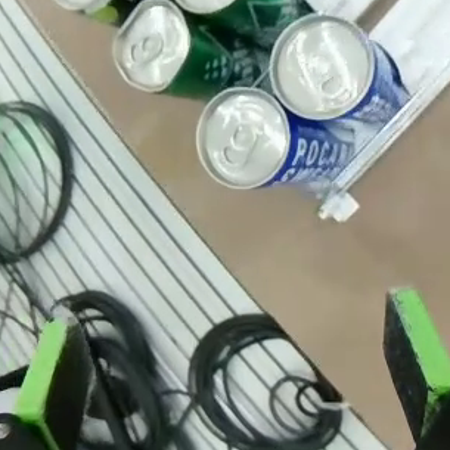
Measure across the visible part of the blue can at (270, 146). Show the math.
True size: about 4.1 cm
Edge pixels: (250, 188), (288, 113)
Size in pixels = sqrt((288 - 250)^2 + (188 - 113)^2) = 84 px
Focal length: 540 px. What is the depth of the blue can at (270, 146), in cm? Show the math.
Distance from the camera = focal length * true size / size in pixels = 540 * 4.1 / 84 = 26.4 cm
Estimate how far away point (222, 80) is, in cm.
31.7
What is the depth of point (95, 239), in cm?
65.7
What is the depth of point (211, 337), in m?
0.58
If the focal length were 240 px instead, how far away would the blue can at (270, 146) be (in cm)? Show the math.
Distance from the camera = focal length * true size / size in pixels = 240 * 4.1 / 84 = 11.7 cm
